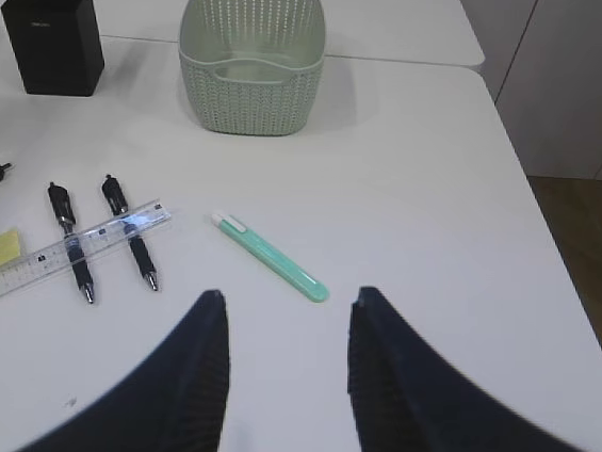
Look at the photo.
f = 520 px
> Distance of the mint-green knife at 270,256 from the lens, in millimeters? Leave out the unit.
446
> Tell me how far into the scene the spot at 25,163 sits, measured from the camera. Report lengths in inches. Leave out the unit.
20.3
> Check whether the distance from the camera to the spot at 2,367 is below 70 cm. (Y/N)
Y
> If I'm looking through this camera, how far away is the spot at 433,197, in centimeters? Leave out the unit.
52.6
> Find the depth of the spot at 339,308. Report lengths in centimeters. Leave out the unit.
42.8
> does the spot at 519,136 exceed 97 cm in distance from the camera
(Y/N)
Y
